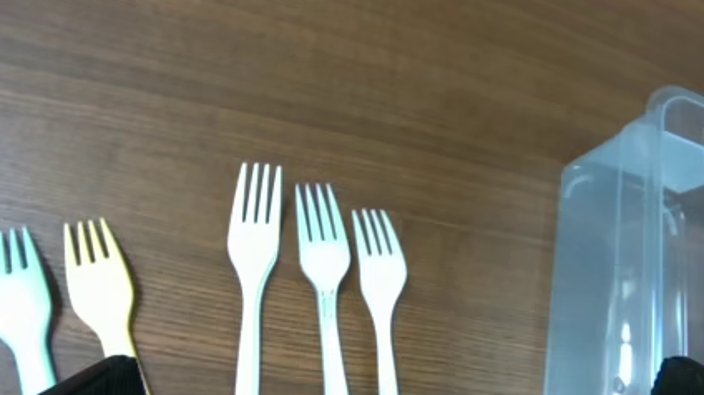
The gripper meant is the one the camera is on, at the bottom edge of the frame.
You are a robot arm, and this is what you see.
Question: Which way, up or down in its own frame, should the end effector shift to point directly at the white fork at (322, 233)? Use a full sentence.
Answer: For pointing at the white fork at (322, 233), the required vertical shift in the gripper's own frame is down.

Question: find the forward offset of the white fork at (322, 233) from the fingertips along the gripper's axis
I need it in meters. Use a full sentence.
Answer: The remaining forward travel before the fingers are even with the white fork at (322, 233) is 0.190 m.

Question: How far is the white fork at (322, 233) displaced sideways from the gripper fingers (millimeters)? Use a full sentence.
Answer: Compared with the fingertips, the white fork at (322, 233) sits off to the side by 44 mm left.

